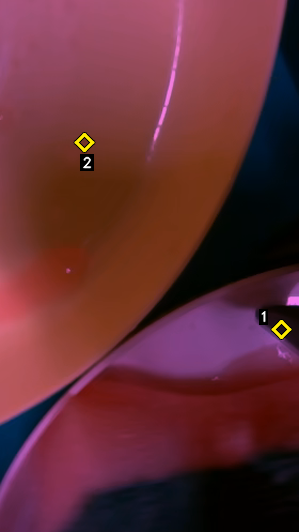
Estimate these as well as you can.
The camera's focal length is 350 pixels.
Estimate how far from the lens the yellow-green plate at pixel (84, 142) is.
8.3 cm
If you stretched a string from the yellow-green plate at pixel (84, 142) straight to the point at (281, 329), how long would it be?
6.2 cm
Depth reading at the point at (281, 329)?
7.6 cm
